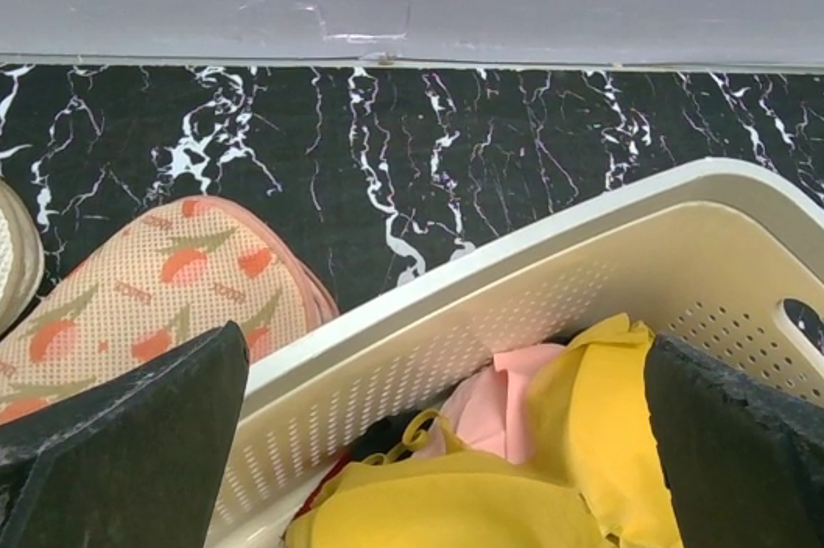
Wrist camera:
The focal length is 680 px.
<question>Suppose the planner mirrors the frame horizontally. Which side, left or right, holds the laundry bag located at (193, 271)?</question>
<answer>Right.</answer>
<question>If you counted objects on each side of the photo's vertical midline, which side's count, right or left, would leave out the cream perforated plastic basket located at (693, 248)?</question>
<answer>Left.</answer>
